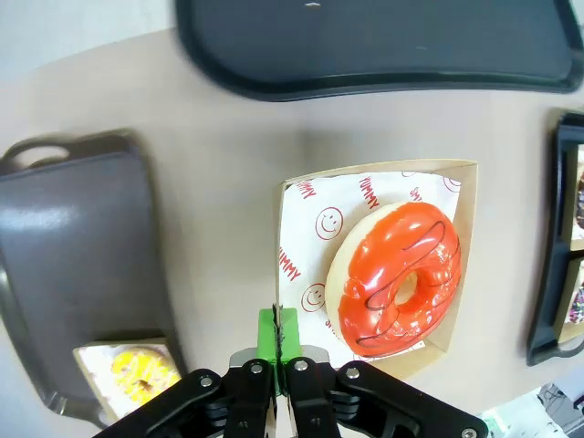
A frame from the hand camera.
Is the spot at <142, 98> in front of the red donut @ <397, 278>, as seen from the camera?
No.
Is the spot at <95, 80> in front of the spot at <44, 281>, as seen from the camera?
Yes.
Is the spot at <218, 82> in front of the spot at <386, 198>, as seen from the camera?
No.
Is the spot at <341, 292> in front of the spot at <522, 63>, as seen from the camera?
Yes.
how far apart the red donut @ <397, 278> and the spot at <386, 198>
Roughly 40 mm.
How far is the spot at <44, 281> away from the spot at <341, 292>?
Roughly 379 mm.
